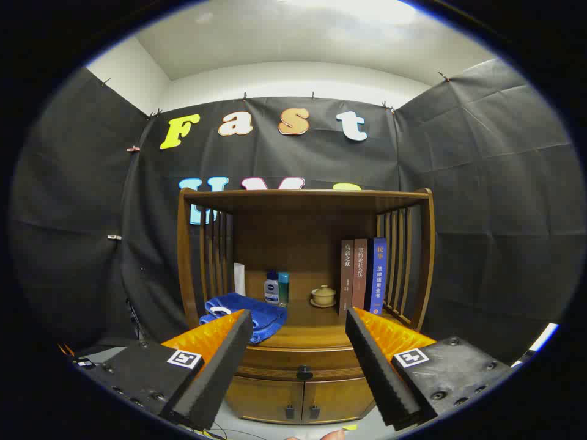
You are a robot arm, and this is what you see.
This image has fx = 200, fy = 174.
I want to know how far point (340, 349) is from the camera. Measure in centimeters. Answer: Maybe 34.2 centimeters.
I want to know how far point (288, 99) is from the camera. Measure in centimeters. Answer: Maybe 129.5 centimeters.
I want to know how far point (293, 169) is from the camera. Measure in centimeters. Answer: Maybe 116.9 centimeters.
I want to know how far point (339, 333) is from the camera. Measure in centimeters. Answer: Maybe 41.4 centimeters.
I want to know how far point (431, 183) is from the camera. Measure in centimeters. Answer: Maybe 93.1 centimeters.
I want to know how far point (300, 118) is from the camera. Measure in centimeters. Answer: Maybe 125.2 centimeters.
